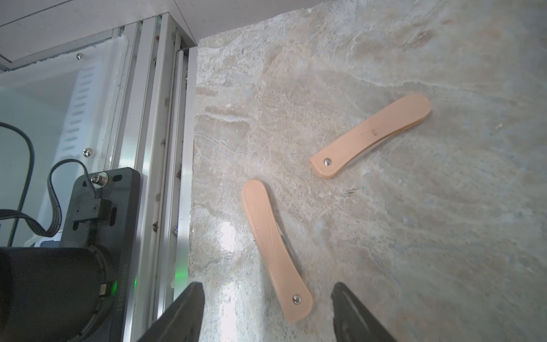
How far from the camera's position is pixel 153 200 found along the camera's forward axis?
0.192m

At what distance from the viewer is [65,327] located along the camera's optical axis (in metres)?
0.126

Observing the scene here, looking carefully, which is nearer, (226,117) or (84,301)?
(84,301)

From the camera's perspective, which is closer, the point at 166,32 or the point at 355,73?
the point at 355,73

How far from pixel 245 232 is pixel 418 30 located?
249 mm

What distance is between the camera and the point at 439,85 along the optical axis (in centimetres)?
17.0

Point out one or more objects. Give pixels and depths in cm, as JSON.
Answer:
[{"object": "aluminium rail", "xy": [165, 148], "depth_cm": 21.2}]

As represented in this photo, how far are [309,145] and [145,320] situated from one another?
19.8 centimetres

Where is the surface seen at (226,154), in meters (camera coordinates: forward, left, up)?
(0.192, 0.040, 0.023)

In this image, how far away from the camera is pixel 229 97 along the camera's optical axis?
214mm

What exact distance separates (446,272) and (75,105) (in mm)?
413

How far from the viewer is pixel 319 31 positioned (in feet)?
0.709

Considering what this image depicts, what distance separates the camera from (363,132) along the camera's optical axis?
0.154 meters

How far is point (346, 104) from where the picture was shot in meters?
0.181

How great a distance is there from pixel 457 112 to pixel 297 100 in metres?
0.135

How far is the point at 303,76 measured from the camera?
203mm

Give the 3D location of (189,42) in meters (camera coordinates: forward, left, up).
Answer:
(0.272, 0.109, 0.180)

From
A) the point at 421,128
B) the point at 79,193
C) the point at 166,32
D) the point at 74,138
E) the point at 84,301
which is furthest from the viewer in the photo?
the point at 166,32
